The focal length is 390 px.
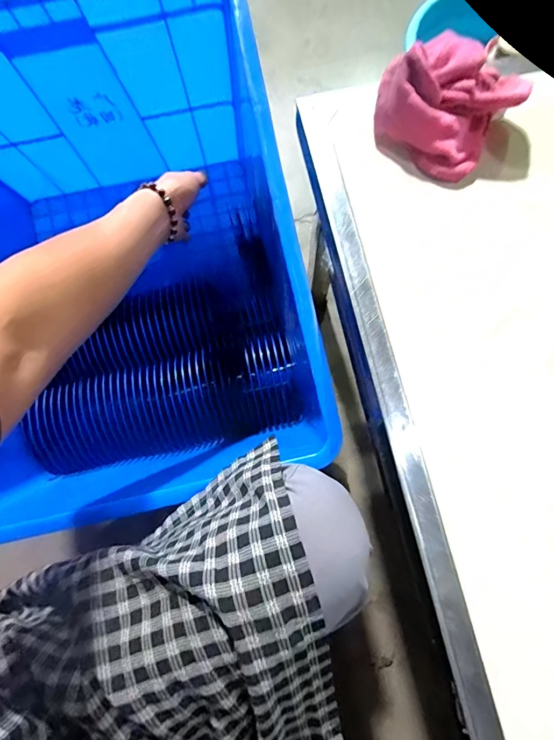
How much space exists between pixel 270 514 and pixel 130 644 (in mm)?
146

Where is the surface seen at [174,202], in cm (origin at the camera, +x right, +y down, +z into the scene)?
(-12.1, -19.8, 46.1)

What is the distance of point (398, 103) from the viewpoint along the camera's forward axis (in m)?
0.373

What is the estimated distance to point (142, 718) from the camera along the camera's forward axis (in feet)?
0.929

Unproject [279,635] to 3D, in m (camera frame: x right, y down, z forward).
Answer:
(0.002, 0.180, 0.263)

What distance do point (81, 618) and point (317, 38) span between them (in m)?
1.388

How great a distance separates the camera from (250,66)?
43.0 centimetres

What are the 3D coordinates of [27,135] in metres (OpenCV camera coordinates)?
(-0.407, -0.382, 0.635)

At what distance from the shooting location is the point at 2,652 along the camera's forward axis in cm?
33.5

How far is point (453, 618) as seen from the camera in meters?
0.308

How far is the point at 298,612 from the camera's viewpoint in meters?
0.266

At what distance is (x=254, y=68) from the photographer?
0.432 meters

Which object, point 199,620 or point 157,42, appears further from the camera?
point 157,42

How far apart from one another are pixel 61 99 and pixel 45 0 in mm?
153

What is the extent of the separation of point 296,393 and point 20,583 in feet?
1.469

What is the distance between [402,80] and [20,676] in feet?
2.017

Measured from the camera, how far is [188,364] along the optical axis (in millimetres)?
659

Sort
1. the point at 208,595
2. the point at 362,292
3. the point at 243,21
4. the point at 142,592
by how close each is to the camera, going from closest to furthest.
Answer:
the point at 208,595 → the point at 142,592 → the point at 362,292 → the point at 243,21

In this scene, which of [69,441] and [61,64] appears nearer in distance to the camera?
[61,64]

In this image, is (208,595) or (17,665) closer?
(208,595)

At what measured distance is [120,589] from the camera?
31.7 cm

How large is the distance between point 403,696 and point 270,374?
0.631 m

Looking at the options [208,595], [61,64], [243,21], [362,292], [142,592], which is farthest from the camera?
[61,64]
